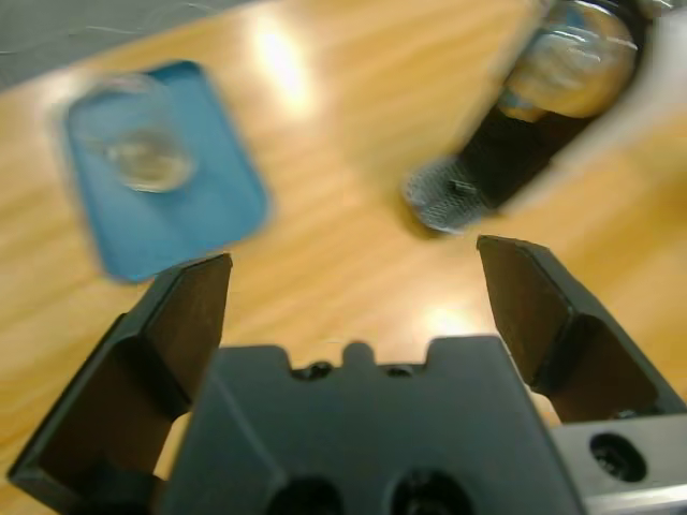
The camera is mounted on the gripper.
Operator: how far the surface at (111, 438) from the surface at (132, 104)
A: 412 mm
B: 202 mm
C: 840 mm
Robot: A
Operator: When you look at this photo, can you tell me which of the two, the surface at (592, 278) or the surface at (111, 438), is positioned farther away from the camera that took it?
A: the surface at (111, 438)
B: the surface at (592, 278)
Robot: B
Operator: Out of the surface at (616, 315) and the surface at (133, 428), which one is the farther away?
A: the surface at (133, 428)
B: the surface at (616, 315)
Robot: B
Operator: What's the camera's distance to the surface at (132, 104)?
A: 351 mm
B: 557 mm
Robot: A
